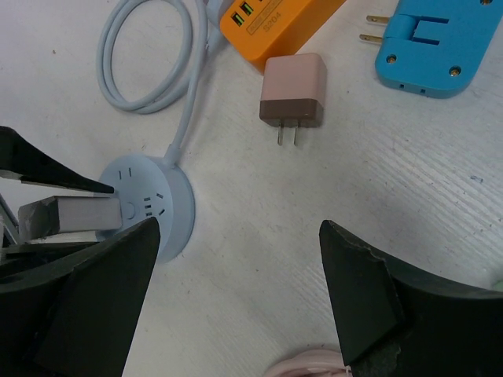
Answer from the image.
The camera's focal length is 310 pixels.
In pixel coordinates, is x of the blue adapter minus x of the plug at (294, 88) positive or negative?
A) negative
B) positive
B
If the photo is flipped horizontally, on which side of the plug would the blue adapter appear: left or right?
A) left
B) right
A
